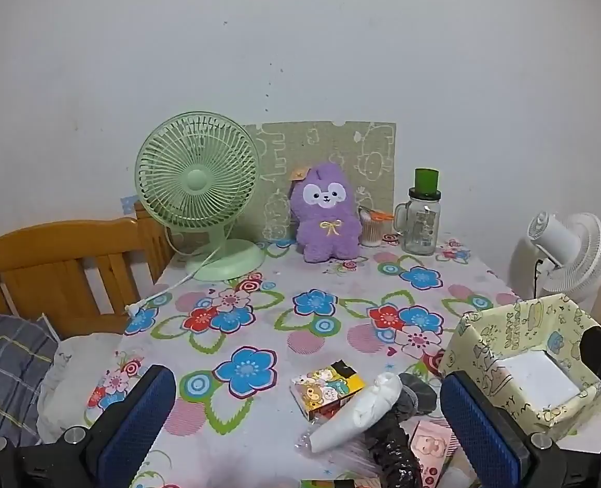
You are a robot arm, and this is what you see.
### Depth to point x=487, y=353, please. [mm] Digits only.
252

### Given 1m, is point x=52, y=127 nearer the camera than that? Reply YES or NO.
YES

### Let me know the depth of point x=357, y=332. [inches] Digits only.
17.5

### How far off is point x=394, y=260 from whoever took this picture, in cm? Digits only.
65.6

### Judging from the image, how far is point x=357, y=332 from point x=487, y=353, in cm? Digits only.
21.7

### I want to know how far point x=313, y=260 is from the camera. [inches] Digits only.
26.0

